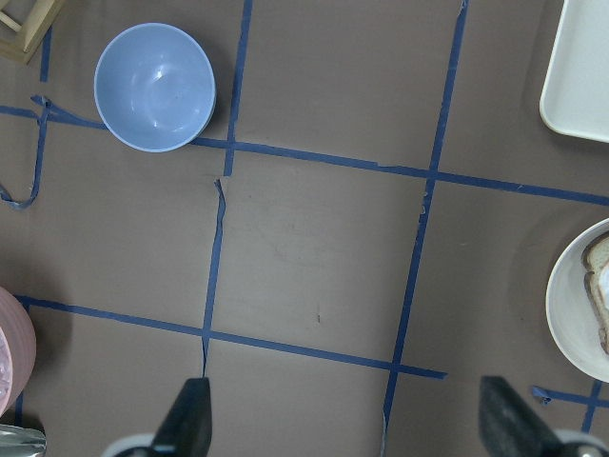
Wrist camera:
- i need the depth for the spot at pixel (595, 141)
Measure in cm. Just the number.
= 49.5
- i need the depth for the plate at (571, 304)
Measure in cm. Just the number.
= 51.5
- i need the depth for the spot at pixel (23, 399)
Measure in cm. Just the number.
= 59.6
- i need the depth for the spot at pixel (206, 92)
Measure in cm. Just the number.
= 50.9
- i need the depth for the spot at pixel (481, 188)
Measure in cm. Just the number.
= 51.2
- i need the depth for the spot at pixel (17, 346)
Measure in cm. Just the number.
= 50.9
